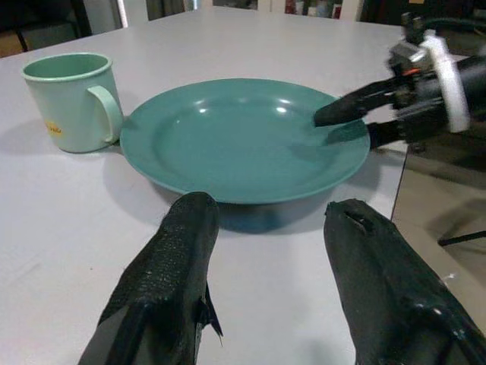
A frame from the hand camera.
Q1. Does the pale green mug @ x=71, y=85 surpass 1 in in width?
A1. yes

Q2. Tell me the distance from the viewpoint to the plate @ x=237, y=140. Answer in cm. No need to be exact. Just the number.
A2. 32

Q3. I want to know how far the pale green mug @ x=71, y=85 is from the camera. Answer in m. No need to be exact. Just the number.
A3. 0.27

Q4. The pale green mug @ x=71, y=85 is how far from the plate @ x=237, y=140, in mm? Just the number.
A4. 159

